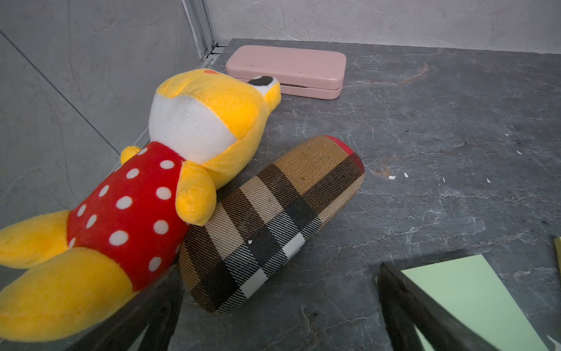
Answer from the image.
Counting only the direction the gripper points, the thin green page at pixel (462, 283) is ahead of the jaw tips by 2.0 centimeters.
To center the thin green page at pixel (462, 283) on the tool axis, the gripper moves 12.0 centimeters to the right and 3.3 centimeters down.
